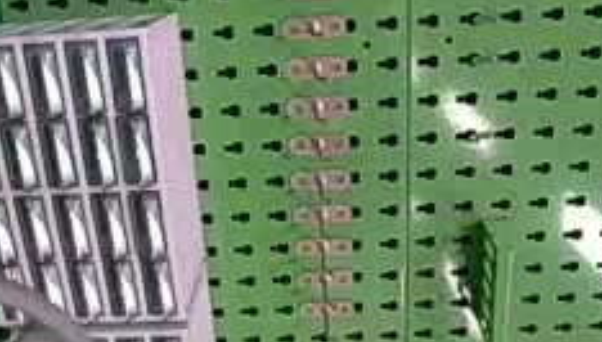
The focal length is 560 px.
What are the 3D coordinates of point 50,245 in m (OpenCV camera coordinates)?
(-0.271, 0.080, 0.596)

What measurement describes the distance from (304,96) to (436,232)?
0.260 meters

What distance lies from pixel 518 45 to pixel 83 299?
1.940ft

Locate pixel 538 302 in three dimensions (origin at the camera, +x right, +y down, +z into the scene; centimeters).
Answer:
(33.4, 18.3, 81.1)

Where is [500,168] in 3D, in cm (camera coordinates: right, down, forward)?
(26.8, -0.5, 76.2)

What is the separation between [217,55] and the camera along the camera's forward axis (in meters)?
0.672

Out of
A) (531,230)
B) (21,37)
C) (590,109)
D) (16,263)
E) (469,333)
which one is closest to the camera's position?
(21,37)

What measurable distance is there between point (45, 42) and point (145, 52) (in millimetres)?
99

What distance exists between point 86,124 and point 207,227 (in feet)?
0.846

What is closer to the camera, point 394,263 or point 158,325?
point 158,325

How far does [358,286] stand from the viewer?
2.617ft

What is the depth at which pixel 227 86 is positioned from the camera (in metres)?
0.687

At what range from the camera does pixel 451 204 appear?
0.752m

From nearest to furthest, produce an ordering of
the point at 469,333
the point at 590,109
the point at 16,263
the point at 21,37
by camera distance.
the point at 21,37
the point at 16,263
the point at 590,109
the point at 469,333

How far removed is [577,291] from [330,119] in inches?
16.93

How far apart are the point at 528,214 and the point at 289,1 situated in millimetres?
424

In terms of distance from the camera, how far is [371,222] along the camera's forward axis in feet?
2.495

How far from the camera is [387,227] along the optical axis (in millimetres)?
763

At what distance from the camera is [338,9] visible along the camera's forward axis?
2.143 ft

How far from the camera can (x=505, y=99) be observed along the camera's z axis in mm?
721

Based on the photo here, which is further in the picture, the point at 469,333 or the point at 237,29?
the point at 469,333

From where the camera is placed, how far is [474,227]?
2.508ft

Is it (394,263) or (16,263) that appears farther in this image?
(394,263)
